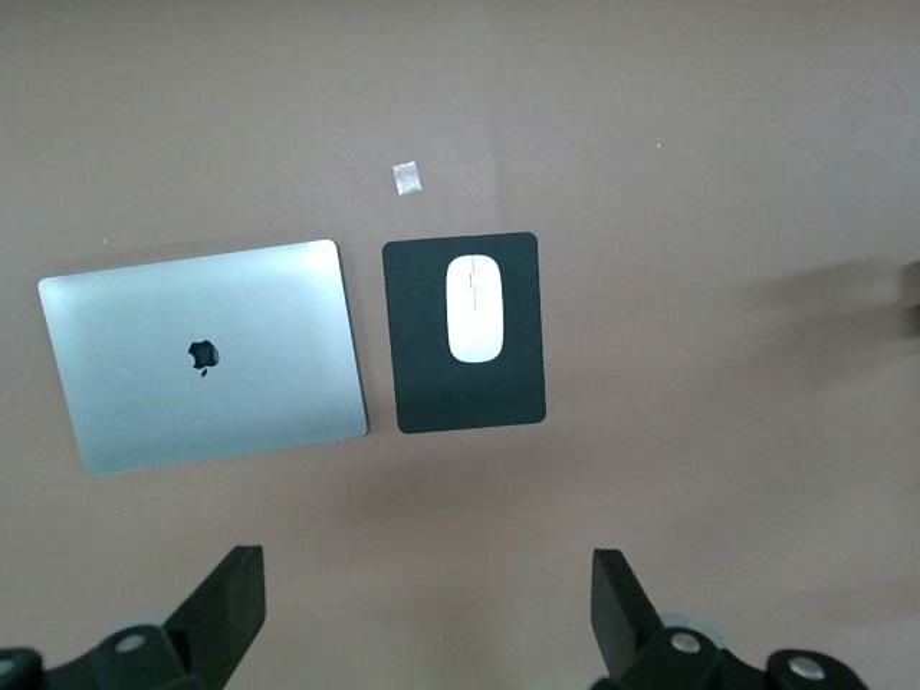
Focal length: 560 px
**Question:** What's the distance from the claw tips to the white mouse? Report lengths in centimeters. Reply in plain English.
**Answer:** That's about 45 cm.

